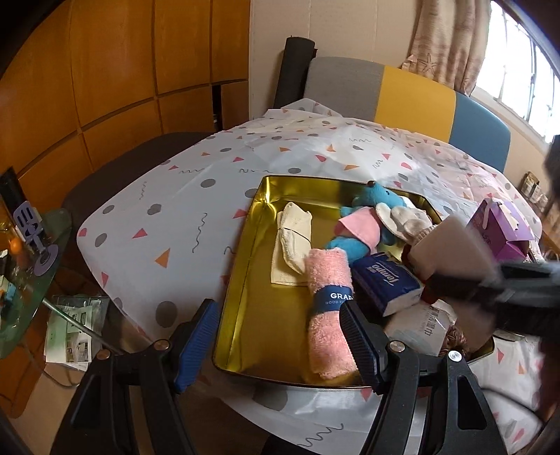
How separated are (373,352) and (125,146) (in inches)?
39.42

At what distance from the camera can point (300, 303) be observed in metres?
0.225

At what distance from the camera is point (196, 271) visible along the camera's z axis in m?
0.253

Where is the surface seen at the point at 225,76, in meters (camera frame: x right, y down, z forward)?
(-0.322, -1.022, 0.979)

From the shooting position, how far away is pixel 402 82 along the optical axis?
66.1 cm

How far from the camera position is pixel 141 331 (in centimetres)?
20.8

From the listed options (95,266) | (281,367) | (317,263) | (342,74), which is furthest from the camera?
(342,74)

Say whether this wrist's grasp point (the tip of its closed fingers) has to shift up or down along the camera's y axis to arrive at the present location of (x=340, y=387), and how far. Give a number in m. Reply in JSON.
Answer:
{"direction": "down", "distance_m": 0.063}

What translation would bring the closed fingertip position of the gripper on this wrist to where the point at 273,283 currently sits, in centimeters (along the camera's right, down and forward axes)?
(-0.5, 1.0, 11.2)

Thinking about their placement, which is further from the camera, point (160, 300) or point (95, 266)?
point (95, 266)

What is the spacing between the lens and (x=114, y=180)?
45.3cm

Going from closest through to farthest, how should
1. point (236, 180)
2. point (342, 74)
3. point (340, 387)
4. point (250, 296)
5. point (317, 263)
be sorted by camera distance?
point (340, 387), point (317, 263), point (250, 296), point (236, 180), point (342, 74)

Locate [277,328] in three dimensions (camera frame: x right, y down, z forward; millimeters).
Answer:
(-1, 84, 205)

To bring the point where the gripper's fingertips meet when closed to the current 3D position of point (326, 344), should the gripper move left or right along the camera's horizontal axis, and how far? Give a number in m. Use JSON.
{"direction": "right", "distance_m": 0.039}

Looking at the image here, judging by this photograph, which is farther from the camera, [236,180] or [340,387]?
[236,180]

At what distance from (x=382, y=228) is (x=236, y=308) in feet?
0.662

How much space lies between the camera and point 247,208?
346 millimetres

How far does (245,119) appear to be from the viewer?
1.357 m

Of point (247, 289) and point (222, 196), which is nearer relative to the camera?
point (247, 289)

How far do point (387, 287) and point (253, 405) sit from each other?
171mm

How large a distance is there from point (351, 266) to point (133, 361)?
0.231 meters

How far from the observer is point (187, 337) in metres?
0.077

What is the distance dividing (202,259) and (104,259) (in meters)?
0.184

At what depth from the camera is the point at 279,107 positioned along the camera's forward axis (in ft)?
3.482

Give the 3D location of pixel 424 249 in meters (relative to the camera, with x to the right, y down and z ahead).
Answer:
(0.153, 0.005, 0.187)

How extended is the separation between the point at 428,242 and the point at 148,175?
1.893ft

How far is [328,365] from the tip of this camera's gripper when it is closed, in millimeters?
74
